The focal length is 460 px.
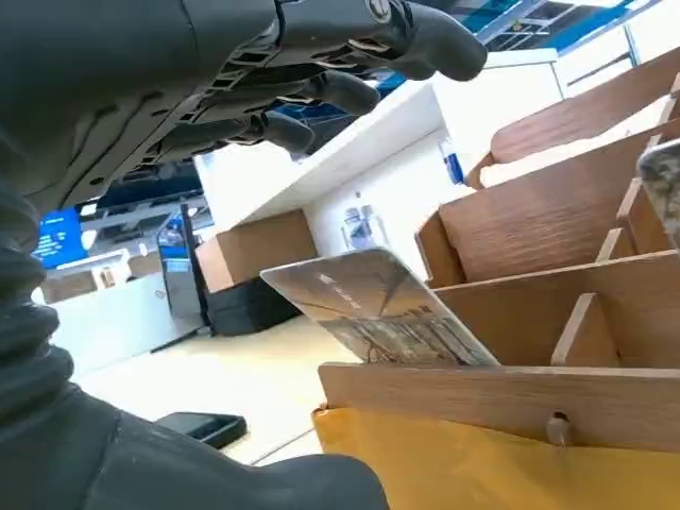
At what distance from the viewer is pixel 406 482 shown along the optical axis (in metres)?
0.141

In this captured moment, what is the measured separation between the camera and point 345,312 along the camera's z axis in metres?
0.127

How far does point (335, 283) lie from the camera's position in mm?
115

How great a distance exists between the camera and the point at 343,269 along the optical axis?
10.8cm
